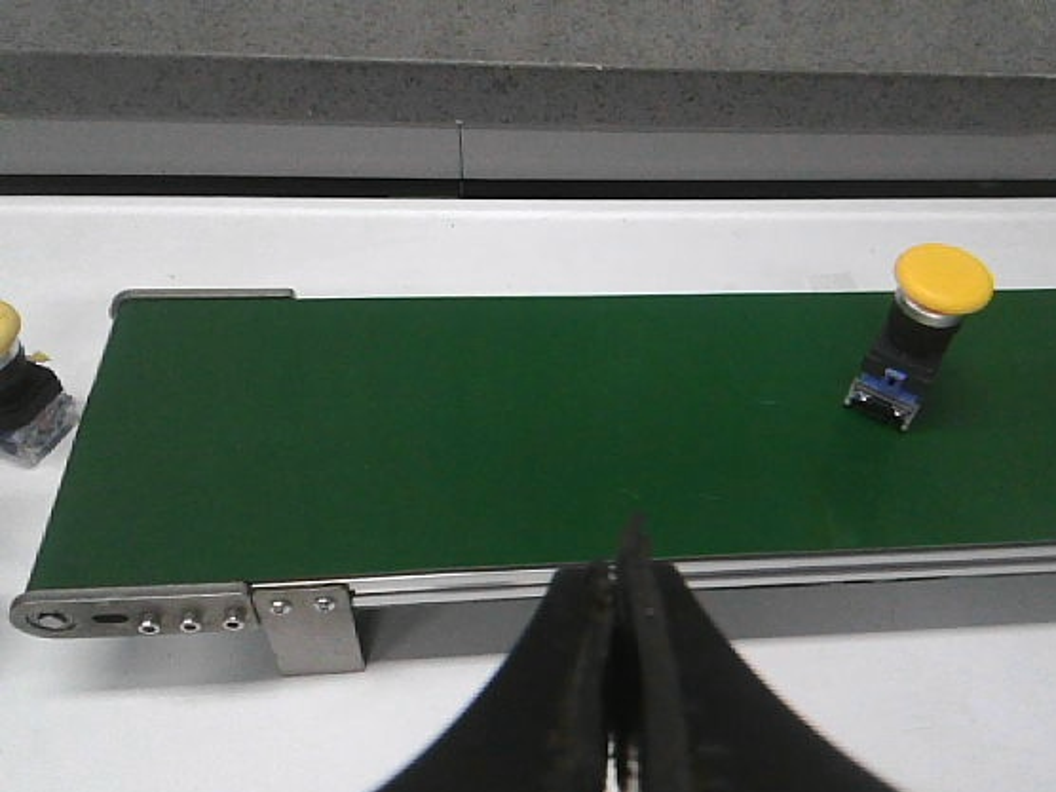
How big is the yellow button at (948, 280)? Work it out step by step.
Real size ≈ 3.8 cm
Opposite edges: (897, 263), (991, 294)
Apparent size = √((991 - 897)² + (294 - 263)²) = 99 px
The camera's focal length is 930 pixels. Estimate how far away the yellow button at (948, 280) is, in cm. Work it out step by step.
Distance from the camera = focal length × real size / apparent size = 930 × 3.8 / 99 = 35.7 cm
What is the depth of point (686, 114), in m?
0.564
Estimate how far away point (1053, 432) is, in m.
0.419
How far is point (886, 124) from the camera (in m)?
0.587
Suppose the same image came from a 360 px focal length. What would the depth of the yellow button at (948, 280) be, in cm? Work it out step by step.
Distance from the camera = focal length × real size / apparent size = 360 × 3.8 / 99 = 13.8 cm
